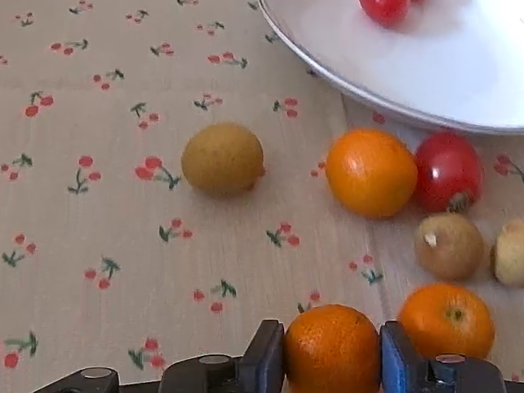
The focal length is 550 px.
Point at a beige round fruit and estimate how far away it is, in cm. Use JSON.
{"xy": [222, 160], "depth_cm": 19.7}
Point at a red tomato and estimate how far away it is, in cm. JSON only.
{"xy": [448, 163], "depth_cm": 21.3}
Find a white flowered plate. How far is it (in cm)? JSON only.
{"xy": [488, 54], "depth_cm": 29.9}
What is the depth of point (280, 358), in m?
0.134
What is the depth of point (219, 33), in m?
0.271
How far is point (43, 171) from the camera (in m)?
0.197
